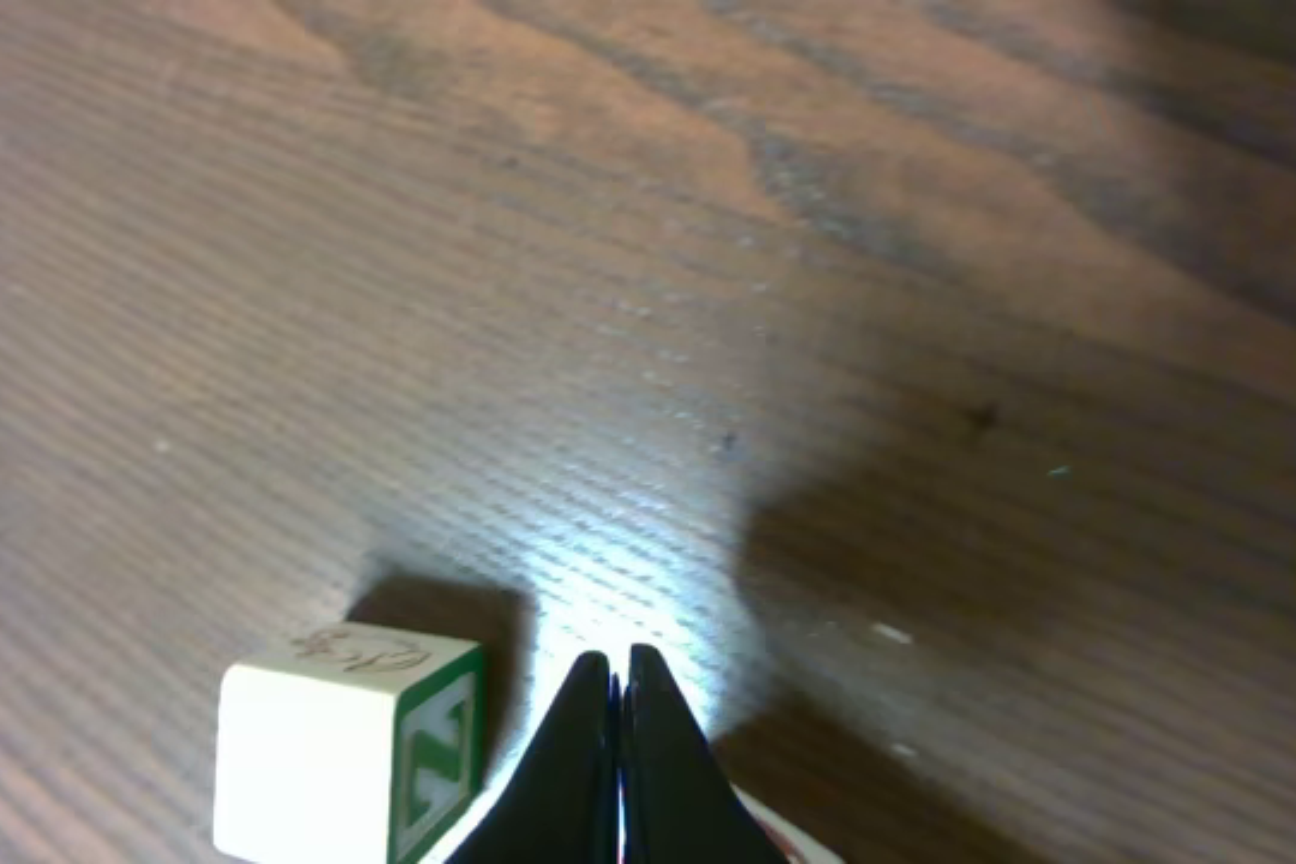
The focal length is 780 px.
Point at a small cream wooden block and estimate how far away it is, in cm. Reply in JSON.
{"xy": [349, 709], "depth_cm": 11.2}
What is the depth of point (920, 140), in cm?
11.8
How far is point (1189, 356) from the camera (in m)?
0.108
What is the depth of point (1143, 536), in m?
0.109
